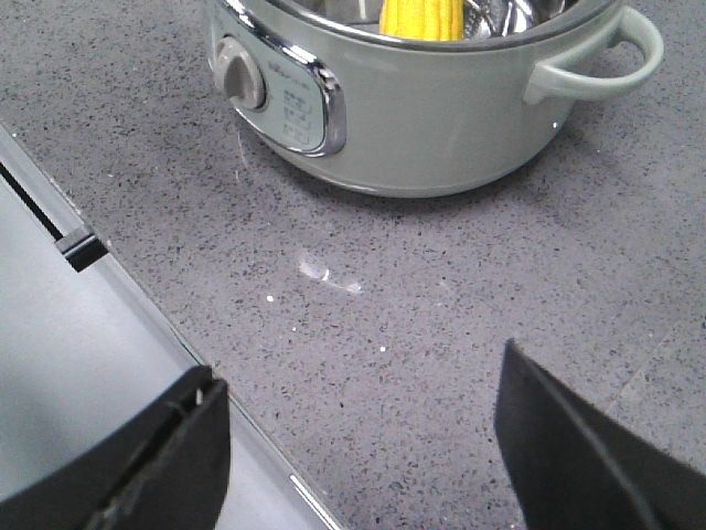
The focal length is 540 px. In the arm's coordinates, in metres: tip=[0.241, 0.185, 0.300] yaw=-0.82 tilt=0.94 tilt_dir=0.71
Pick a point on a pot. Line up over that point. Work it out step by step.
Pot: at (441, 110)
Going straight down, the gripper lands at: (343, 520)
Gap right in the picture: about 0.048 m
Gap up in the picture: about 0.171 m
Picture right, in the arm's axes = (cos(yaw), sin(yaw)) = (cos(-0.82), sin(-0.82)) = (0.682, -0.731)
Picture up, in the arm's axes = (-sin(yaw), cos(yaw)) = (0.731, 0.682)
Move = gap right * picture right + gap up * picture up = 0.048 * (0.682, -0.731) + 0.171 * (0.731, 0.682) = (0.158, 0.082) m
New position = tip + move = (0.241, 0.185) + (0.158, 0.082) = (0.399, 0.267) m
Length of the move = sqrt(0.158^2 + 0.082^2) = 0.178 m
Lined up already (within 0.02 m)? 0.178 >= 0.02, so no
